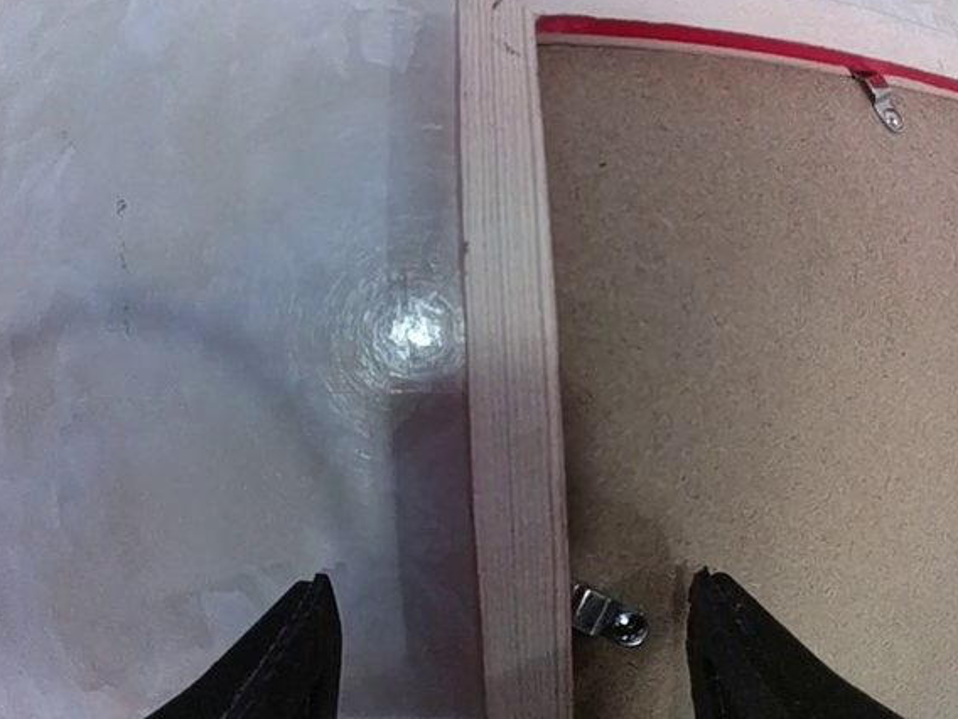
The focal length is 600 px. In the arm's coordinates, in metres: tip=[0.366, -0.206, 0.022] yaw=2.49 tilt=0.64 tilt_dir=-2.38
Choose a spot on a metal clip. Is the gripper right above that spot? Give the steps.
Metal clip: at (601, 616)
Spot straight below the gripper: (511, 609)
Gap right in the image ~ 0.017 m
Gap up in the image ~ -0.004 m
Image right, in the arm's axes = (cos(yaw), sin(yaw)) = (cos(2.49), sin(2.49)) = (-0.795, 0.606)
Image up, in the arm's axes = (-sin(yaw), cos(yaw)) = (-0.606, -0.795)
Move = gap right * image right + gap up * image up = 0.017 * (-0.795, 0.606) + (-0.004) * (-0.606, -0.795) = (-0.011, 0.013) m
Goal = tip + move = (0.366, -0.206) + (-0.011, 0.013) = (0.355, -0.193) m
Distance to move = sqrt((-0.011)**2 + 0.013**2) = 0.017 m
Lined up (within 0.02 m)? 0.017 < 0.02, so yes
